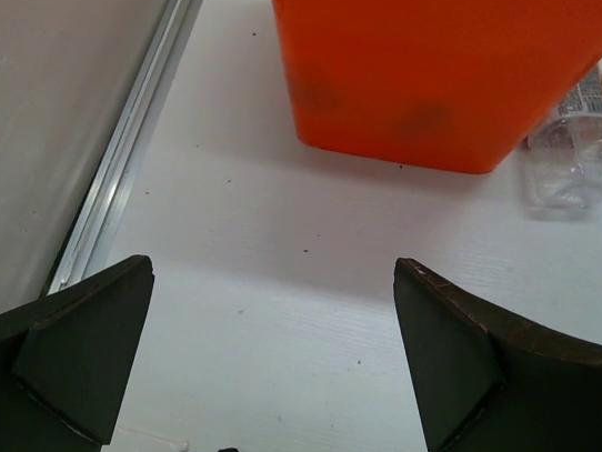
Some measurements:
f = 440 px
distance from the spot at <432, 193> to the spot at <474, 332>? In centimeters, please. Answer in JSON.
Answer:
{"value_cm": 39.9}
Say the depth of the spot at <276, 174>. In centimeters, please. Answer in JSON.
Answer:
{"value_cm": 48.2}
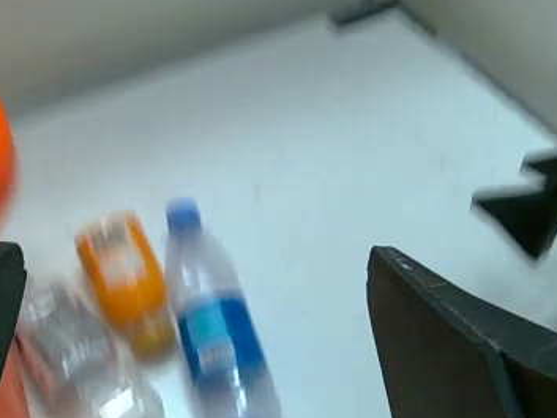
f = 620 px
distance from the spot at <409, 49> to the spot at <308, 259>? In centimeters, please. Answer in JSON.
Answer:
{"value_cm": 37.6}
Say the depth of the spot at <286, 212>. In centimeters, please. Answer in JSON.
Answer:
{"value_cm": 65.4}
